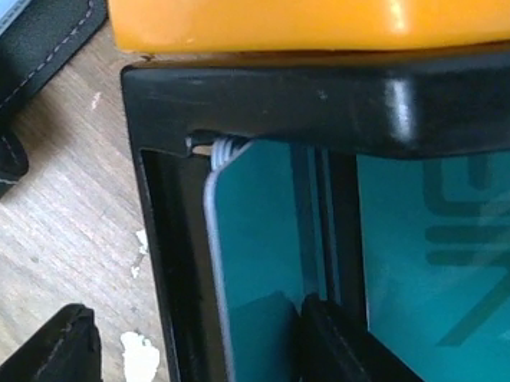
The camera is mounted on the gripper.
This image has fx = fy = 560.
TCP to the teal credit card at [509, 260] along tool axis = 0.024 m
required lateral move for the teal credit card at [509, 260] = right
